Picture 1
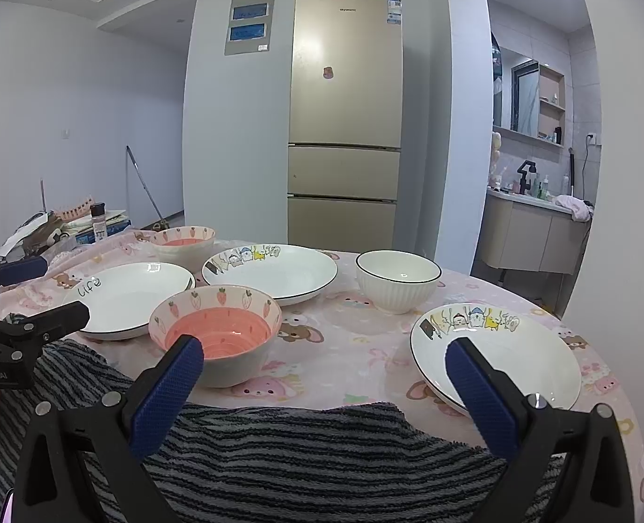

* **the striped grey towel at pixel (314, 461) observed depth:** 12.8 cm
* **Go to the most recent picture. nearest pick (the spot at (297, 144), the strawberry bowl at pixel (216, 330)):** the strawberry bowl at pixel (216, 330)
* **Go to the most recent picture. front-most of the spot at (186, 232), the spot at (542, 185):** the spot at (186, 232)
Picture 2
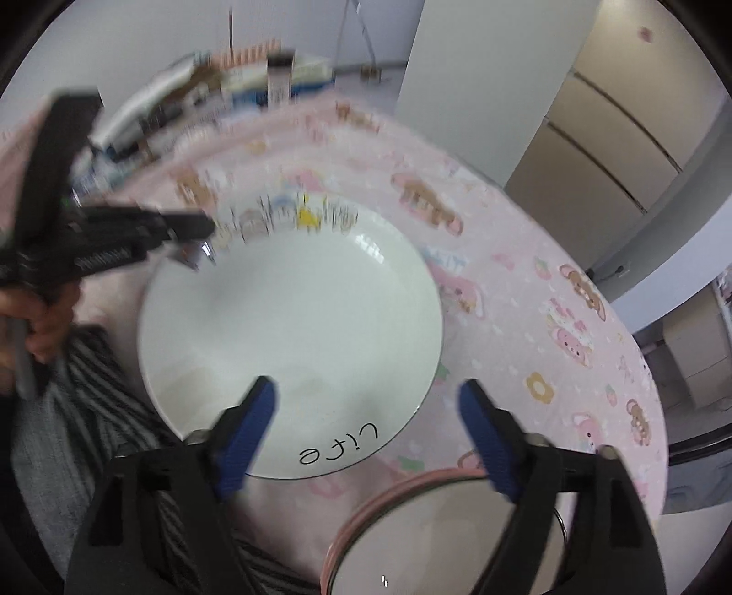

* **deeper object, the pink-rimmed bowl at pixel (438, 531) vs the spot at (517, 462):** the pink-rimmed bowl at pixel (438, 531)
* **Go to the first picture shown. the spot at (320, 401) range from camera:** 22.9 cm
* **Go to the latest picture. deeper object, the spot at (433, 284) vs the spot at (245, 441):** the spot at (433, 284)
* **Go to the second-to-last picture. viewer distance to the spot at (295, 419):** 15.1 cm
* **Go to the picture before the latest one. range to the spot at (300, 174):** 131.7 cm
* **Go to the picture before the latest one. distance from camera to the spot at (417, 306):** 35.9 cm
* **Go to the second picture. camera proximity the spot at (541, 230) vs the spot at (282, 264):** the spot at (282, 264)
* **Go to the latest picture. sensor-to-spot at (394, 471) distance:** 16.7 cm
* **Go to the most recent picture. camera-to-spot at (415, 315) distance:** 18.8 cm
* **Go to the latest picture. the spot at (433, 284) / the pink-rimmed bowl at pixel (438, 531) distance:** 14.4 cm
